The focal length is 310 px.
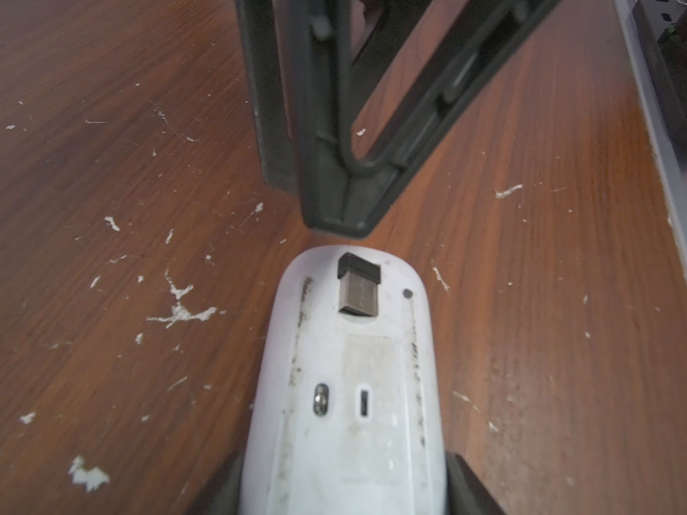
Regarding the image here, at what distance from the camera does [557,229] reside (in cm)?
16.1

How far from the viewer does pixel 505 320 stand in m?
0.134

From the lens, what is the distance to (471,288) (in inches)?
5.58

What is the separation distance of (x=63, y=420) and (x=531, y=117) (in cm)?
28.1

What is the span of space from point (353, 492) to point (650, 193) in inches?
8.39

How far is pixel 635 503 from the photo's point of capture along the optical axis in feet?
0.316

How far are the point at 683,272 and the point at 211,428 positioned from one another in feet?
0.706

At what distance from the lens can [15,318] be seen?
12.9 cm

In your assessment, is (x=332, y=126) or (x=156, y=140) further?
(x=156, y=140)

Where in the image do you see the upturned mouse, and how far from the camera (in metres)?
(347, 414), 0.086 metres

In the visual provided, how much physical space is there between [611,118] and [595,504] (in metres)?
0.217

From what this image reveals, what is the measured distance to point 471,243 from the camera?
0.155m

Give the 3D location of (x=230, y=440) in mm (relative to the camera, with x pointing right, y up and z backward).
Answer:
(-39, -59, -105)

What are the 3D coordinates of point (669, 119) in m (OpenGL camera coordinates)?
(0.211, 0.083, -0.210)

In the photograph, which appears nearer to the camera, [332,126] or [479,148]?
[332,126]

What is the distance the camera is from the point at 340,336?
0.101 metres

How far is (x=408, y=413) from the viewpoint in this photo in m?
0.088

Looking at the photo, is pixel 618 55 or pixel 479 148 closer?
pixel 479 148
